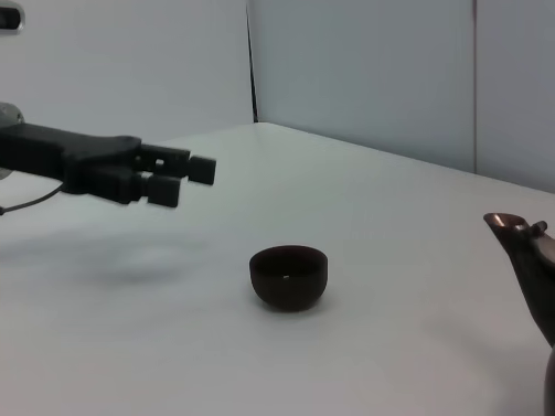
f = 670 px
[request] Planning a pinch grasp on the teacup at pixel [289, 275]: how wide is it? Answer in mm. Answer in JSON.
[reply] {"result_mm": 48}
